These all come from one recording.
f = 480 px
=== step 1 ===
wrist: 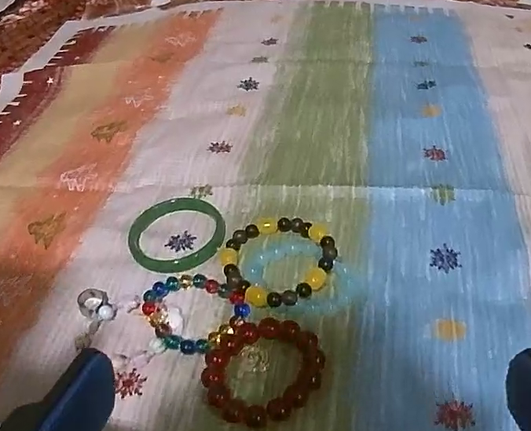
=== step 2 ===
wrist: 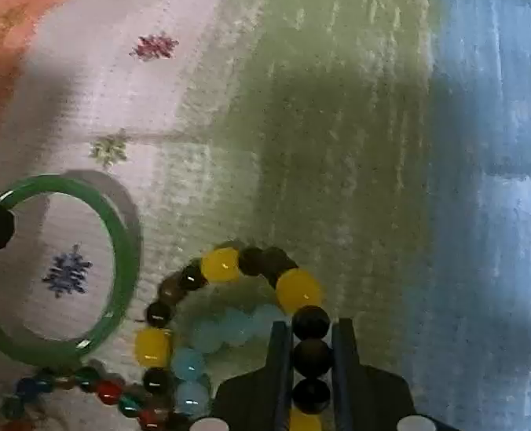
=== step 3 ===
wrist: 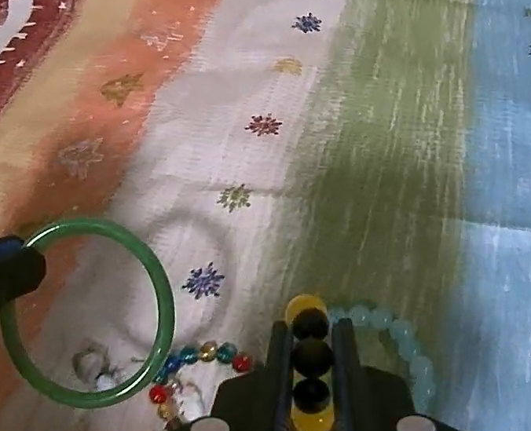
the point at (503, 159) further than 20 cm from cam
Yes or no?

yes

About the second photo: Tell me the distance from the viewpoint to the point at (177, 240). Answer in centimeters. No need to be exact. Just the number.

18

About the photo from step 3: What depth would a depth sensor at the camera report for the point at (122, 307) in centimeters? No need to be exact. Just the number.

27

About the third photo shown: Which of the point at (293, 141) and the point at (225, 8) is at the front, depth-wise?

point at (293, 141)

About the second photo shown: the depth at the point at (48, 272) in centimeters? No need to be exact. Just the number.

19

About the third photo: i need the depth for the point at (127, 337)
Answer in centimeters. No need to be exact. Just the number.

26

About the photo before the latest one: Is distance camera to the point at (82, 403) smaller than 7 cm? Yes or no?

no

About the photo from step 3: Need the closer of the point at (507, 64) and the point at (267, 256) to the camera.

point at (267, 256)

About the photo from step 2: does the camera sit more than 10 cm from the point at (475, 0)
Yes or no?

yes

